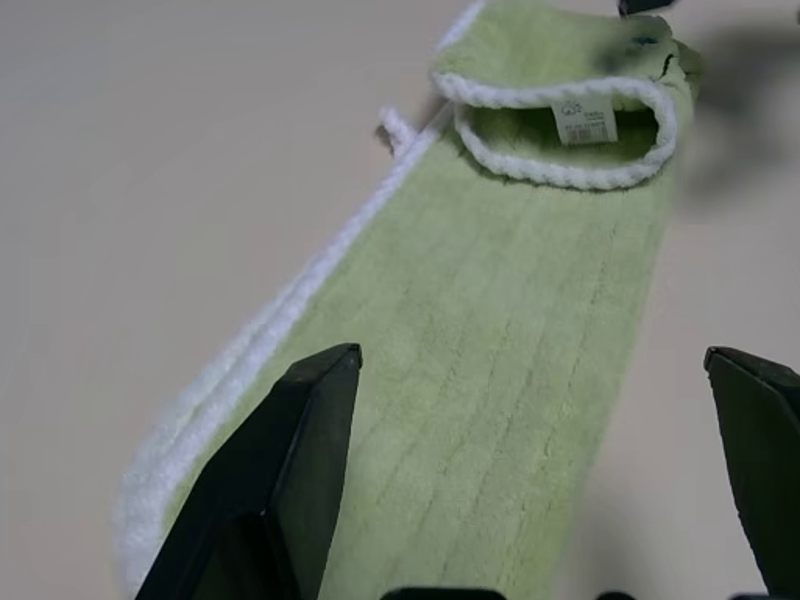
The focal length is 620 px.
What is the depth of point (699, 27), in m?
0.41
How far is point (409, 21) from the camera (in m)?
0.43
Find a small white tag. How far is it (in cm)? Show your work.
Pixel: (577, 117)
Edges: (558, 125), (615, 117)
Span in pixels = sqrt((615 - 558)^2 + (125 - 117)^2) = 58 px
True span: about 2.6 cm
Distance from the camera = focal length * true span / span in pixels = 620 * 2.6 / 58 = 27.8 cm
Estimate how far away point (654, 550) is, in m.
0.18
